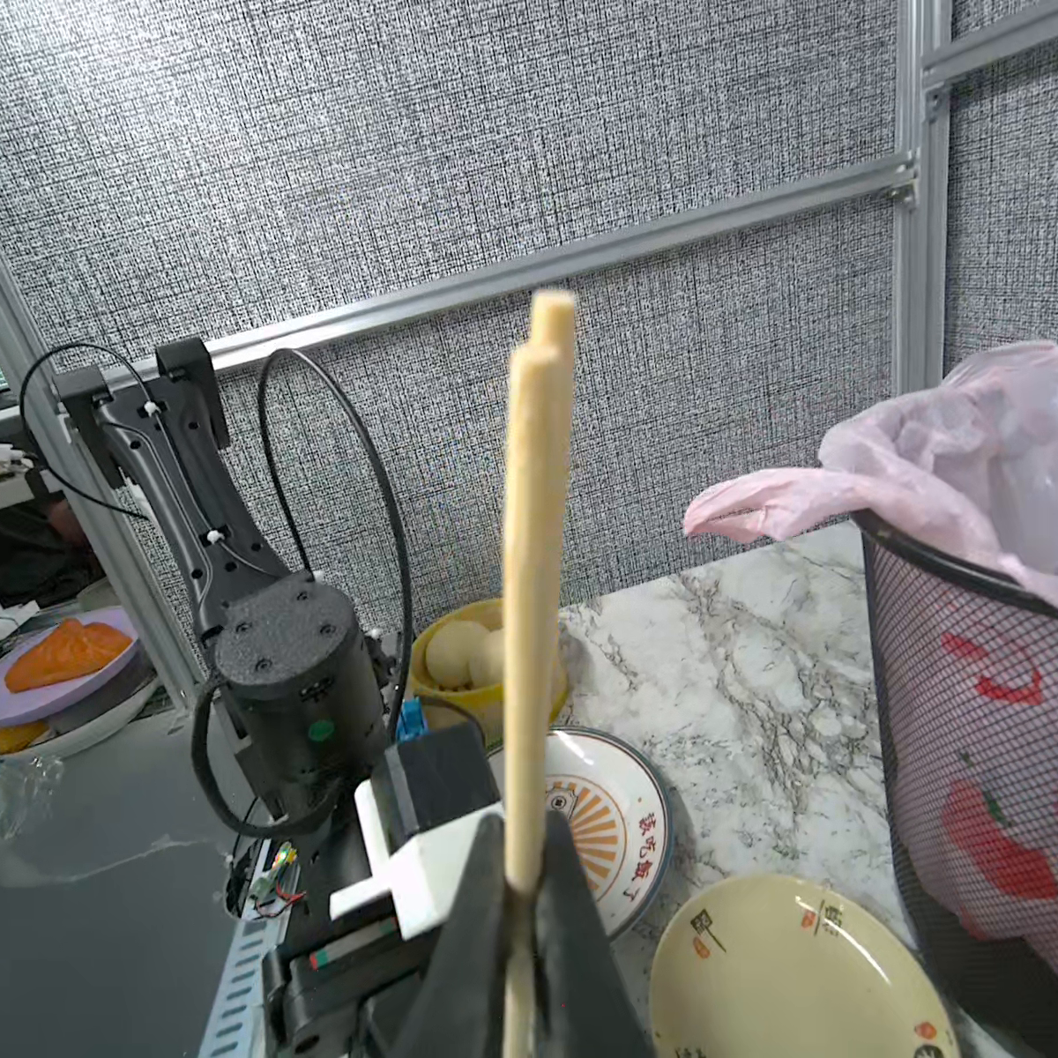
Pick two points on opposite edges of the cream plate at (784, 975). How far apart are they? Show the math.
True size ~ 14.7 cm
Edge pixels: (652, 966), (919, 966)
Size in pixels = 919 - 652 = 267 px
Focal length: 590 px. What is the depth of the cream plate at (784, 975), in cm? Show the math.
Distance from the camera = focal length * true size / size in pixels = 590 * 14.7 / 267 = 32.5 cm
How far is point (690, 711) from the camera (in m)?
0.565
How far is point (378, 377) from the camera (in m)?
0.720
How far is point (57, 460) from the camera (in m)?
0.665
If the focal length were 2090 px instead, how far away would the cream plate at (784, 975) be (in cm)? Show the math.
Distance from the camera = focal length * true size / size in pixels = 2090 * 14.7 / 267 = 115.1 cm
